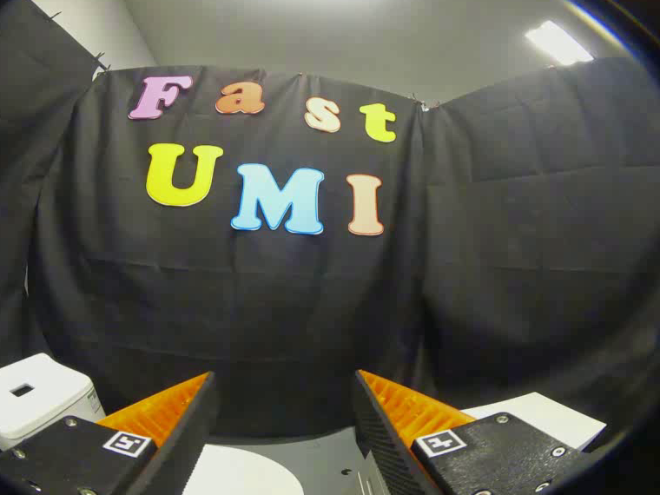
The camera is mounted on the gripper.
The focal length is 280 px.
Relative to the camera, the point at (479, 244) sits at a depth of 96.8 cm.
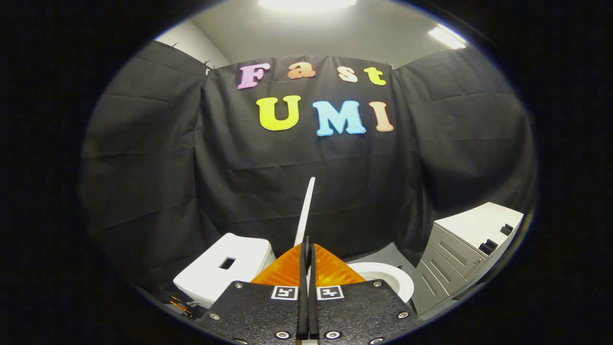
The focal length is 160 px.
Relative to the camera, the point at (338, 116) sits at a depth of 107.3 cm.
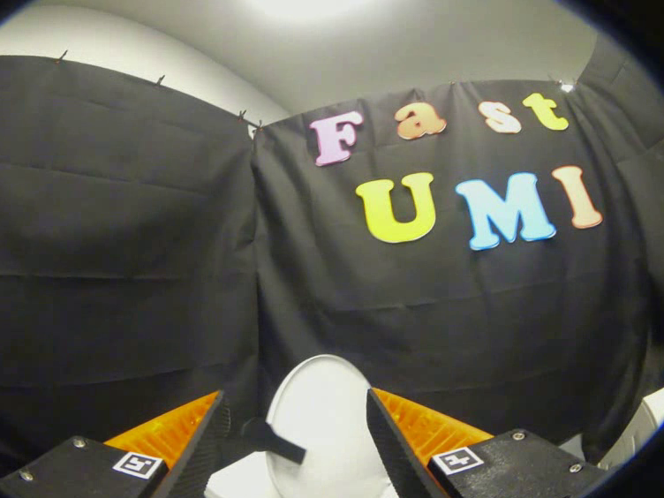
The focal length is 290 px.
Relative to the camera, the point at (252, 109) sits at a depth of 220.8 cm.
